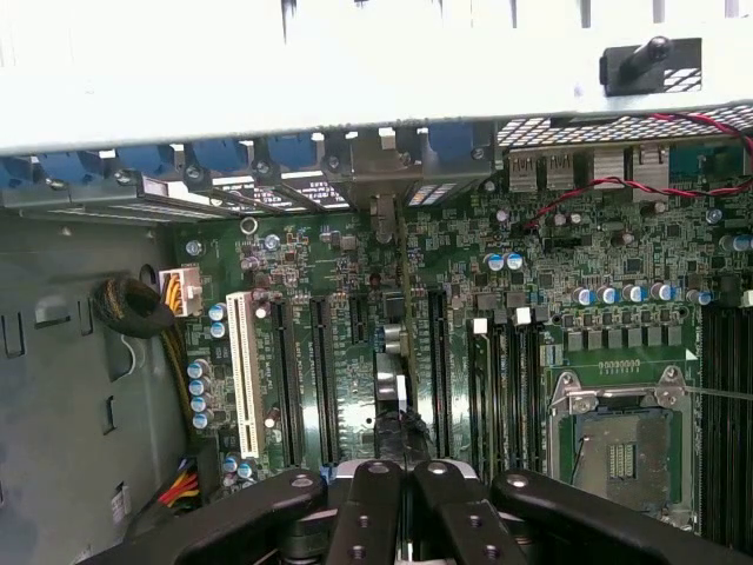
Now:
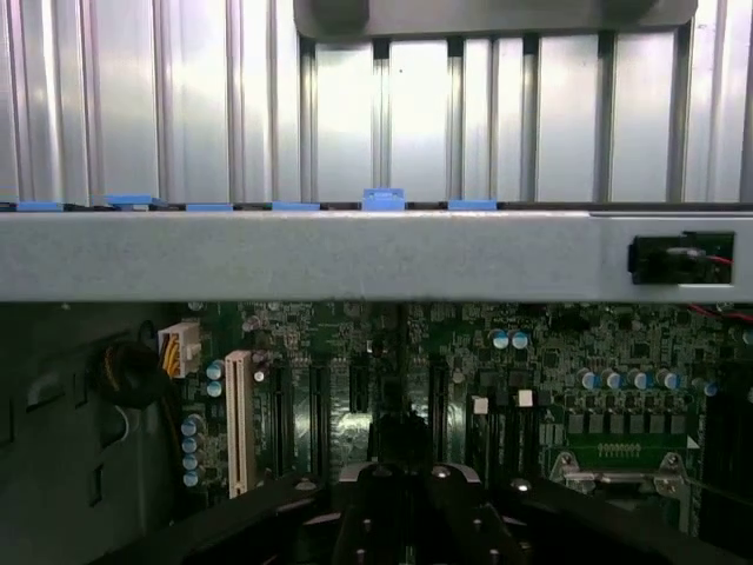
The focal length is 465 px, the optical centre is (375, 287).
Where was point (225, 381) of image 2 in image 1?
[227, 321]
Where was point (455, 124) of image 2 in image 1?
hidden
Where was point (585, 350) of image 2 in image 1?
[579, 269]
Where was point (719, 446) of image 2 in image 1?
[716, 356]
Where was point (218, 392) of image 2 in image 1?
[221, 333]
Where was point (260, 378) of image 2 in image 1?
[262, 315]
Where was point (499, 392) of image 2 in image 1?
[497, 312]
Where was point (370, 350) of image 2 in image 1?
[368, 282]
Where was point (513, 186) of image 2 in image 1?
hidden
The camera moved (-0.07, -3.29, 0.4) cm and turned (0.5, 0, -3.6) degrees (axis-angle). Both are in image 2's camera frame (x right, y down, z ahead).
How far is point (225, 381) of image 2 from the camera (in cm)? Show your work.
Same point in image 1: (227, 321)
Lens distortion: small
Without the rotation = (227, 321) rotated by (-0.5, 0, 3.6) degrees = (225, 316)
Disparity in y = 316 - 381 = -65 px
Pixels from centre = 316 - 287 = 29 px
Depth = (focal length * move down - pixels from centre * move ahead) / disparity = (465 * (-3.29) - 29 * 0.4) / (-65) = (-1529.85 - 11.6) / (-65) = -1541.45 / (-65) = 23.7 cm
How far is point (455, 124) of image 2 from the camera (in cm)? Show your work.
Same point in image 1: hidden, so can't triangulate
Estimated depth: about 24.8 cm
